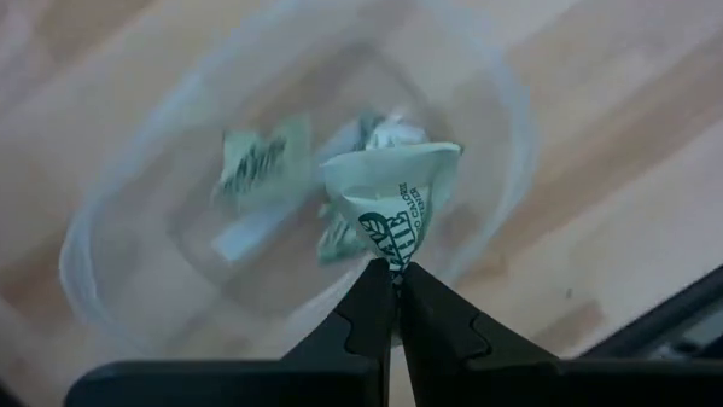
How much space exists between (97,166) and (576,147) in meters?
0.227

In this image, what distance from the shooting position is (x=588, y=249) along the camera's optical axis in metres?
0.186

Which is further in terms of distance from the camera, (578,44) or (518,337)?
(578,44)

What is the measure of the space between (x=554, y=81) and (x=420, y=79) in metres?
0.058

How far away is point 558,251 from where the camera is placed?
18.5 cm

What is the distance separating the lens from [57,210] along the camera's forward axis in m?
0.193

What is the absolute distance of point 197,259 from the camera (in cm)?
18.3

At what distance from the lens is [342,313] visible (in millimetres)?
73

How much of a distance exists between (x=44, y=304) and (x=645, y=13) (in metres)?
0.312

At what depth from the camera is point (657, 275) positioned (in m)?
0.190

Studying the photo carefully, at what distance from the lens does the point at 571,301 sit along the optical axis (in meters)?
0.190

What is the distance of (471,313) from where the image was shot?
0.073 meters

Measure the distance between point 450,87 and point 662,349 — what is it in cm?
17.0

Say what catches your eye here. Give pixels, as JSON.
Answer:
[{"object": "clear tub-like bin", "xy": [103, 236]}]

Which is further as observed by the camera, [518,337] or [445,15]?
[445,15]

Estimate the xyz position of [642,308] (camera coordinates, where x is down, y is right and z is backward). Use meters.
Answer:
(0.052, 0.140, -0.192)

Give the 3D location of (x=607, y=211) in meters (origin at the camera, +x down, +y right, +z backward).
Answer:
(0.004, 0.116, -0.183)
